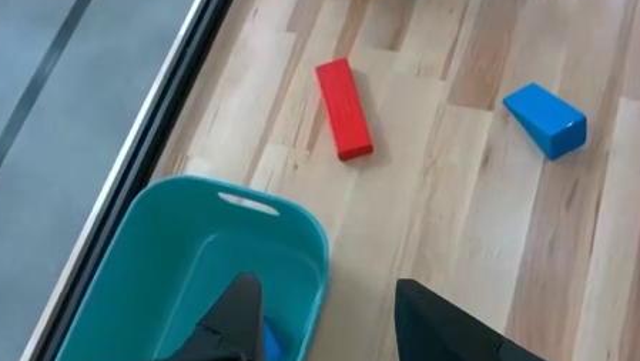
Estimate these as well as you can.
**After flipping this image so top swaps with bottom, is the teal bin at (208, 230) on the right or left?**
Left.

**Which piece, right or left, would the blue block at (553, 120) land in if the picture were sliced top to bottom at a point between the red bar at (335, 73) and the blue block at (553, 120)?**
Right.

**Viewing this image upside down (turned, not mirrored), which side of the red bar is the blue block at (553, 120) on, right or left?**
Left.

